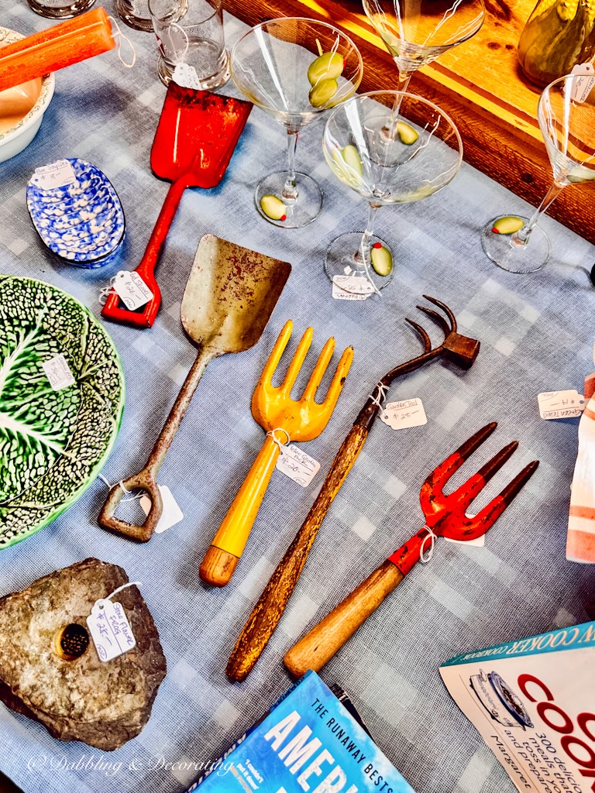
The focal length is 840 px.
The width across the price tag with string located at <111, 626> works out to 3.2 centimetres.
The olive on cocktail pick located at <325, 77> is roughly 2.5 centimetres across.
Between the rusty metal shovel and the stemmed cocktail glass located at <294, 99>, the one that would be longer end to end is the rusty metal shovel.
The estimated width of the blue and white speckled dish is 10.4 centimetres.
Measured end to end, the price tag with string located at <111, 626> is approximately 5.2 centimetres.
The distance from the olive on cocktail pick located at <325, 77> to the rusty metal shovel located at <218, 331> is 23.5 centimetres.
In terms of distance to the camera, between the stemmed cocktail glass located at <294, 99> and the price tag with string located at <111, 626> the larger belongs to the stemmed cocktail glass.
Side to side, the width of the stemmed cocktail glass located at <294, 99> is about 10.1 centimetres.
